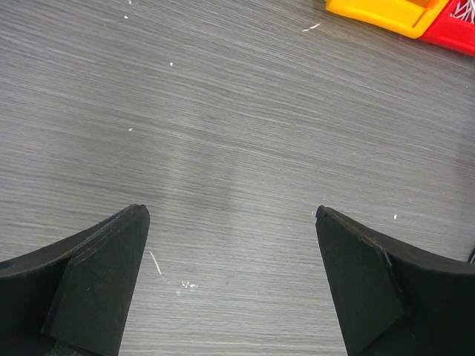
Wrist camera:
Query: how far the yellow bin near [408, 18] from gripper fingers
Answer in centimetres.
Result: 30.4 centimetres
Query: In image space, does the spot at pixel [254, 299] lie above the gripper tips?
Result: no
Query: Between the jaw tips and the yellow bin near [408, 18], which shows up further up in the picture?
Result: the yellow bin near [408, 18]
